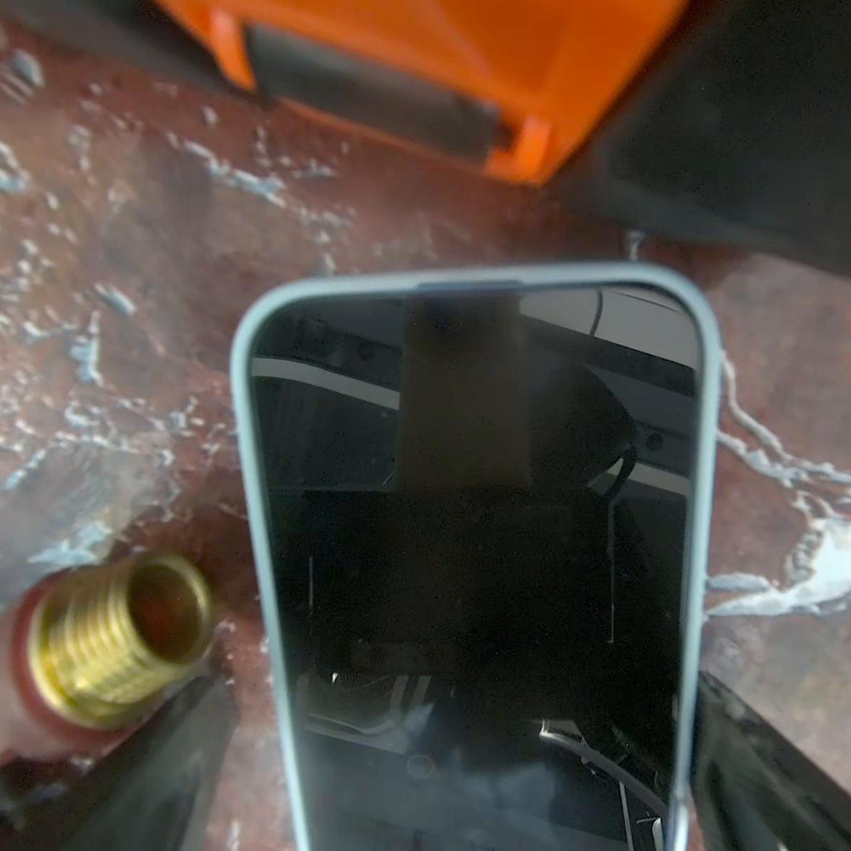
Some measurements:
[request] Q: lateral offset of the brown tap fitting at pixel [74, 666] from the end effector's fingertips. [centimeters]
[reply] left 5.6
